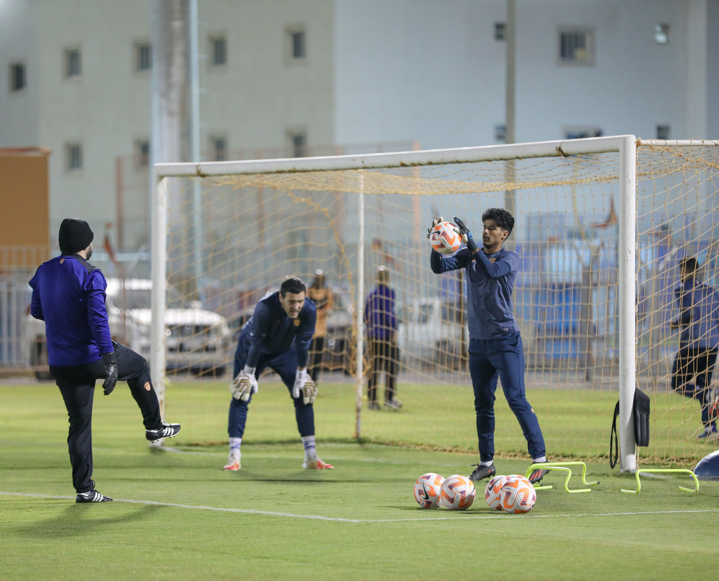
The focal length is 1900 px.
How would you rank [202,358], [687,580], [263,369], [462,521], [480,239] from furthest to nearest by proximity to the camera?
[480,239], [202,358], [263,369], [462,521], [687,580]

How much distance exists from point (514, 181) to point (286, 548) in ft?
32.3

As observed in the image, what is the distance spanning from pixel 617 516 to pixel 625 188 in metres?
4.38

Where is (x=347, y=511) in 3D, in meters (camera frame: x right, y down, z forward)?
(-0.08, 1.44, 12.39)

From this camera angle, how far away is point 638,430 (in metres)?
15.3

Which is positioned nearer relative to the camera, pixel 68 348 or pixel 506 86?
pixel 68 348

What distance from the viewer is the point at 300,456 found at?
18.6 m

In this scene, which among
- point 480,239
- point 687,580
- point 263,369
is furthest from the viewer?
point 480,239

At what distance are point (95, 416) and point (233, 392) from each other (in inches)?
389

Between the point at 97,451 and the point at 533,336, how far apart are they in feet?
43.4

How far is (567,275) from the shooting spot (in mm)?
31203

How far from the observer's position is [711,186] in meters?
21.4

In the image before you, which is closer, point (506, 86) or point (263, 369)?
point (263, 369)

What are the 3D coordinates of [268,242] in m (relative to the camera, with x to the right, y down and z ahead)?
(-2.55, -1.34, 53.28)

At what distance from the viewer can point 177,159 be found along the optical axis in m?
43.4

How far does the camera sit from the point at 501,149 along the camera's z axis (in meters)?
16.6

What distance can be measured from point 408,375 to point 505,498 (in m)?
17.0

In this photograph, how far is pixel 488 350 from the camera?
576 inches

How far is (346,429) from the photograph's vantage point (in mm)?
22828

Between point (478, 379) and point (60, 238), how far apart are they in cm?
368

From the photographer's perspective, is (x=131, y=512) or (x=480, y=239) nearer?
(x=131, y=512)

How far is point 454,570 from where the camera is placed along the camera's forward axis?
29.8ft

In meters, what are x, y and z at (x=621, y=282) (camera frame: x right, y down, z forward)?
(2.14, -0.06, 15.53)
